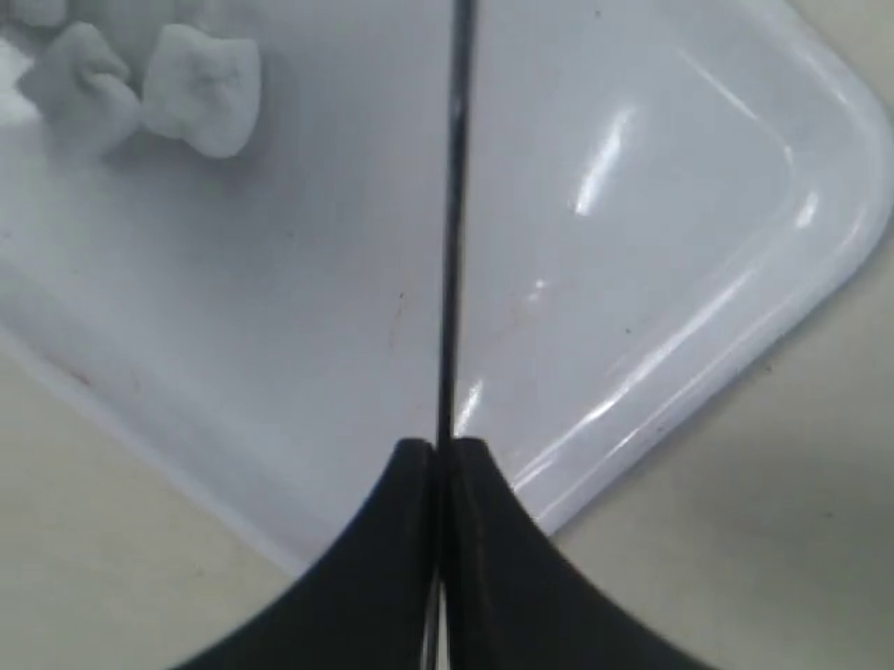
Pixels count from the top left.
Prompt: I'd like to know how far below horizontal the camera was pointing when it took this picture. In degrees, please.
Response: 70

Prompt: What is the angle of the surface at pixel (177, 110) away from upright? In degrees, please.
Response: 76

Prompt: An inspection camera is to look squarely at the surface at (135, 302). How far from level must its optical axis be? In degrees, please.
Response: 90

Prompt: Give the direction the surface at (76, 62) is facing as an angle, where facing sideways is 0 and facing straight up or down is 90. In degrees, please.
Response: 89

